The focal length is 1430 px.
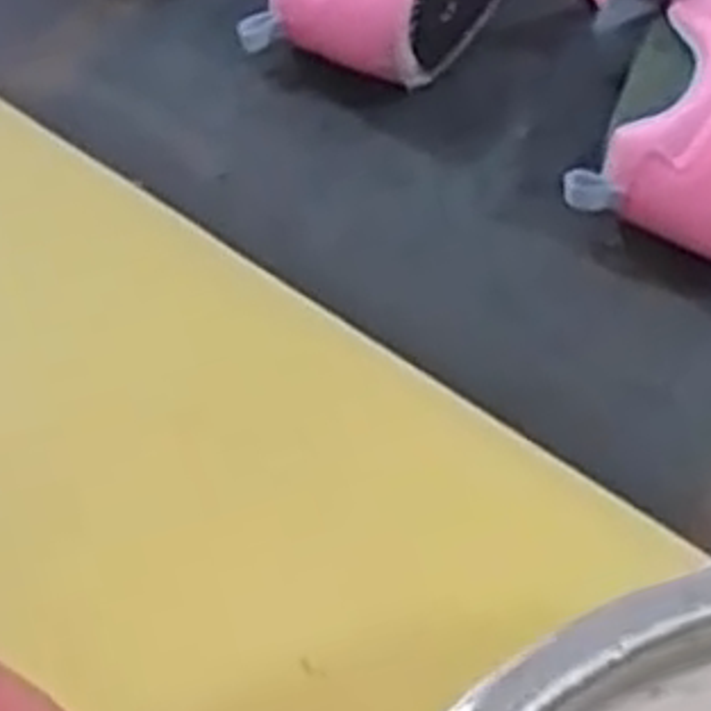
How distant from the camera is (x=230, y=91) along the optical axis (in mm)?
637

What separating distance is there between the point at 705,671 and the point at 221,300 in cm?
21.8

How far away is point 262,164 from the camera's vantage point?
2.050ft

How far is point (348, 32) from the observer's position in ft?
1.993

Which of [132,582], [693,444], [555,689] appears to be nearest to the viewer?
[555,689]

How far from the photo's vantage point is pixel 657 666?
0.386 meters

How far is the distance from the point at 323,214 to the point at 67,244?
0.126 m

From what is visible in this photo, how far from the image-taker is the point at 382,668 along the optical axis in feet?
1.543

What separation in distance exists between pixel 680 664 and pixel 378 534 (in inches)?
5.04

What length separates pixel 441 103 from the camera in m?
0.644

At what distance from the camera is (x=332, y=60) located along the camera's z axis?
2.046 ft

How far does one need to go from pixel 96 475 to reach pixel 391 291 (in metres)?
0.159

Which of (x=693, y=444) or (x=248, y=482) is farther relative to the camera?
(x=693, y=444)

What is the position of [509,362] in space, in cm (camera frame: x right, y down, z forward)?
(6.1, 0.2, 58.0)

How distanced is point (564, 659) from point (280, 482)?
0.489 ft

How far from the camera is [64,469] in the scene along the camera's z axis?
50.1 centimetres

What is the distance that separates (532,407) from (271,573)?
0.143m

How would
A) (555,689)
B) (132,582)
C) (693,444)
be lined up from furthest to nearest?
(693,444)
(132,582)
(555,689)

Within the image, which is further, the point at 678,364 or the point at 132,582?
the point at 678,364

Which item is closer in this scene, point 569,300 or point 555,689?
point 555,689

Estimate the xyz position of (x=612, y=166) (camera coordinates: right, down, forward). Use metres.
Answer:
(0.102, -0.076, 0.577)

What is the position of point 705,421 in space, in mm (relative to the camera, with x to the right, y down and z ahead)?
(134, 25, 567)

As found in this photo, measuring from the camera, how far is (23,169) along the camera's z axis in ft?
1.806
